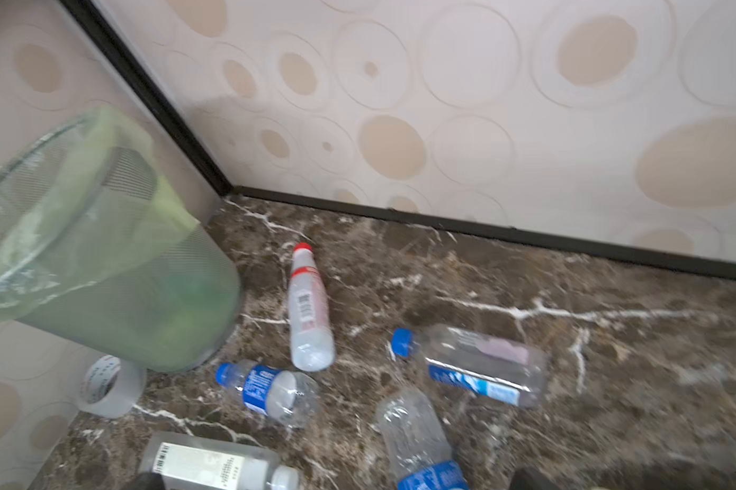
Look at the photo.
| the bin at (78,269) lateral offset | 0.256 meters left. |
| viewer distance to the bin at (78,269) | 0.355 meters. |
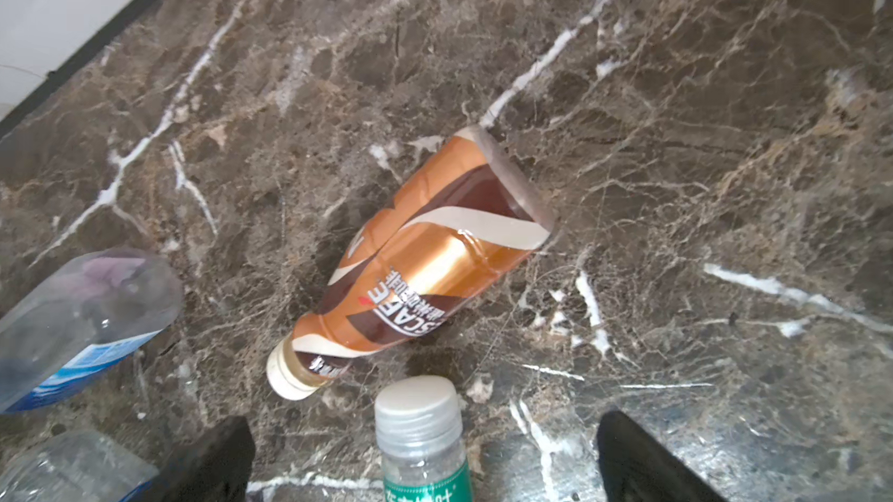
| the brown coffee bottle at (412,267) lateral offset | 0.003 meters left. |
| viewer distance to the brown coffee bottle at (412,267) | 0.143 meters. |
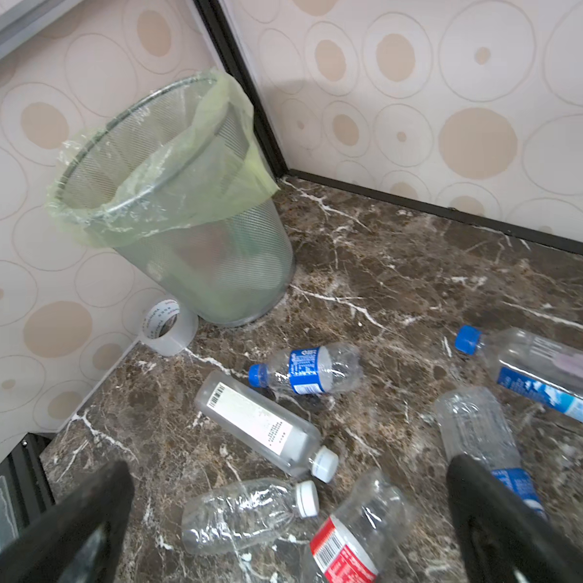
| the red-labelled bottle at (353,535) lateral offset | 0.063 meters right. |
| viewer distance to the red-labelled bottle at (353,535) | 0.306 meters. |
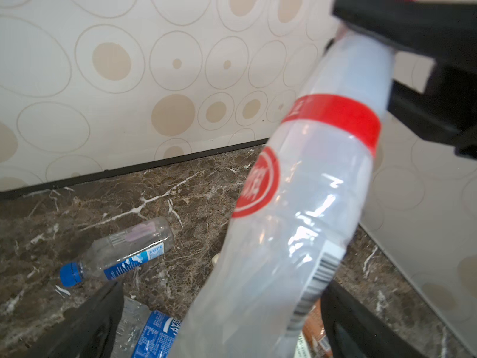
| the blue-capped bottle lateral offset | 0.151 meters left. |
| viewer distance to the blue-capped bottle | 0.305 meters. |
